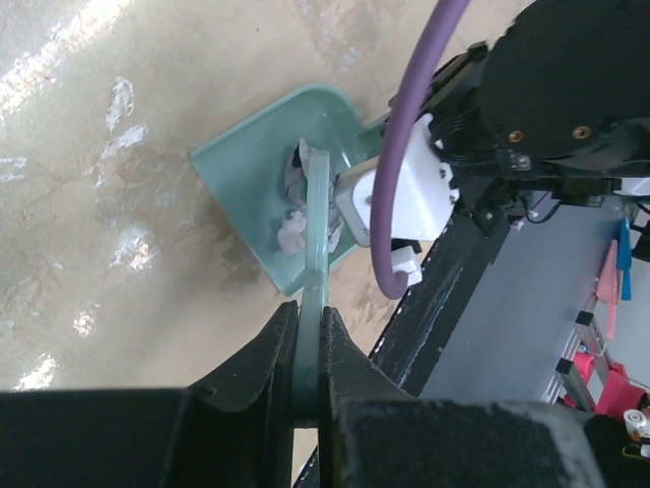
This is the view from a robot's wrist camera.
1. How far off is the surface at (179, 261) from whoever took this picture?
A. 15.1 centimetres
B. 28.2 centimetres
B. 28.2 centimetres
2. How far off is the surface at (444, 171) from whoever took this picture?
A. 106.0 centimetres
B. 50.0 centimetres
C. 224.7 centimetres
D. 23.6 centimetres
D. 23.6 centimetres
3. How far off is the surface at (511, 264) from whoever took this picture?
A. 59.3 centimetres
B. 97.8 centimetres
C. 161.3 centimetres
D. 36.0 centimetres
A. 59.3 centimetres
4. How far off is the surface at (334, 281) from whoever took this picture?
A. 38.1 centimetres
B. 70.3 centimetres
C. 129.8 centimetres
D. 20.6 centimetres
A. 38.1 centimetres
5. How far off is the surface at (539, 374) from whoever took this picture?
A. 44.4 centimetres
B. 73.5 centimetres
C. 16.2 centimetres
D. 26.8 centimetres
B. 73.5 centimetres
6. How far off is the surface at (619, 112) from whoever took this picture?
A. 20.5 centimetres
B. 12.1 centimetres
B. 12.1 centimetres
